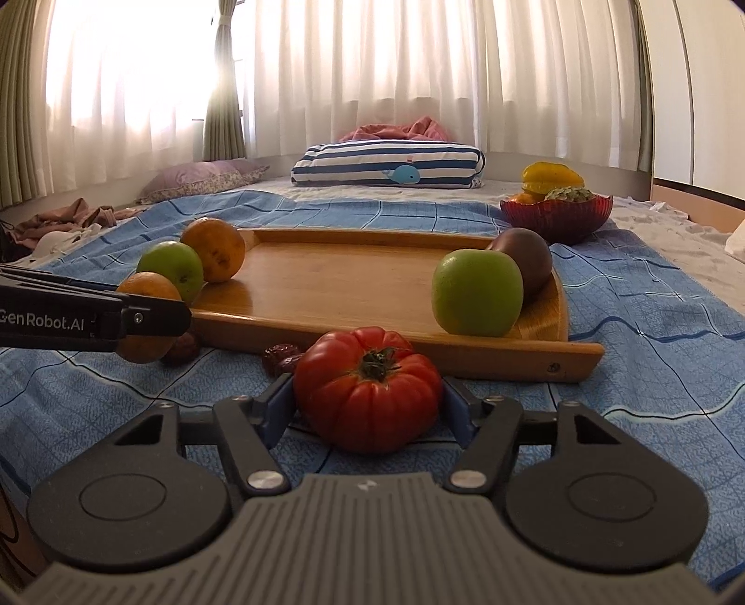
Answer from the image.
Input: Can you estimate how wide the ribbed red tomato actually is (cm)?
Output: approximately 5.5 centimetres
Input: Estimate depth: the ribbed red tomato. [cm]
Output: approximately 12.0 centimetres
